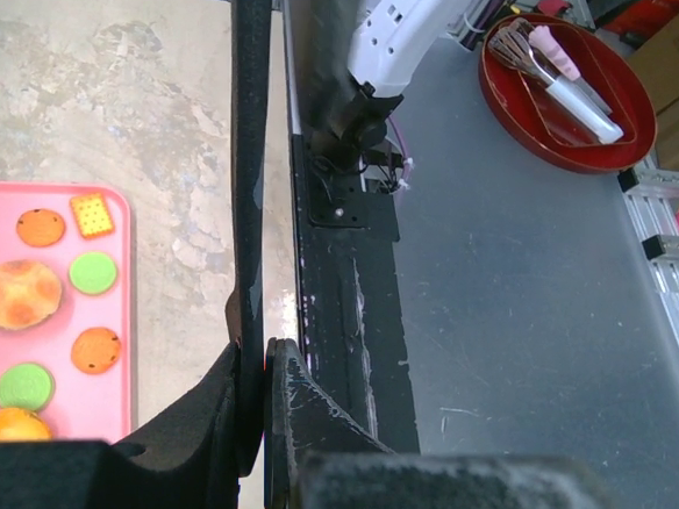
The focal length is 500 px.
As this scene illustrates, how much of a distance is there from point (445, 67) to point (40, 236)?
0.610 meters

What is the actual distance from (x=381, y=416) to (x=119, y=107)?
0.449 m

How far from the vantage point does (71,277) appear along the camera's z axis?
0.453 meters

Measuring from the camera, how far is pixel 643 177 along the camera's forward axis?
2.576ft

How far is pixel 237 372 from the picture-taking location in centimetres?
11.3

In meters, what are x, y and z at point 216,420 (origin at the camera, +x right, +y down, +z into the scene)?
(-0.022, 0.029, 0.086)

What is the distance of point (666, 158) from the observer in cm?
227.6

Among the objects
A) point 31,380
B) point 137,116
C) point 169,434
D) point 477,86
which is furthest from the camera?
point 477,86

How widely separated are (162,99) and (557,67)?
0.580 m

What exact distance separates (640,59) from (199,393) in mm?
2880

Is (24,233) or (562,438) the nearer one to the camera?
(24,233)

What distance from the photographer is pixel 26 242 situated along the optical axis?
454 mm

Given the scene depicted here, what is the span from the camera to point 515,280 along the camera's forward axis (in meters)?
0.646

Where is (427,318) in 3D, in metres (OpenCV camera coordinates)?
(0.097, 0.073, 0.575)

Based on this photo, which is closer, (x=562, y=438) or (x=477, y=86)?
(x=562, y=438)

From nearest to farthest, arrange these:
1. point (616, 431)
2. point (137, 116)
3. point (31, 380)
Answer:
1. point (31, 380)
2. point (137, 116)
3. point (616, 431)

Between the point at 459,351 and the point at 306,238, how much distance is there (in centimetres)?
21.3

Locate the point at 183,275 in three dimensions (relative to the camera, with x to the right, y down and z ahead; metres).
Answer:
(-0.161, 0.022, 0.500)

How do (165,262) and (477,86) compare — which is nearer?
(165,262)

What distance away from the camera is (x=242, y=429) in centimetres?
8.8

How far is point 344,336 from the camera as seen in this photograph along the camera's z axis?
530mm

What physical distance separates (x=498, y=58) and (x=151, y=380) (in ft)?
2.187

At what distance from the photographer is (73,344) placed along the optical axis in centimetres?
42.9
